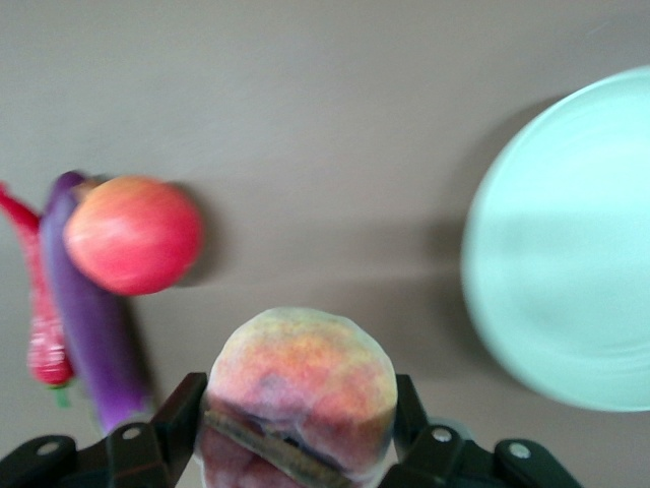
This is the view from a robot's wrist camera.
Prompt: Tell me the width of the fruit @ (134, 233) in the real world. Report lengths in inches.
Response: 2.9

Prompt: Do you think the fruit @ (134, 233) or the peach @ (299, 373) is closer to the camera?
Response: peach

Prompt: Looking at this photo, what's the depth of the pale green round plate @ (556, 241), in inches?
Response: 10.9

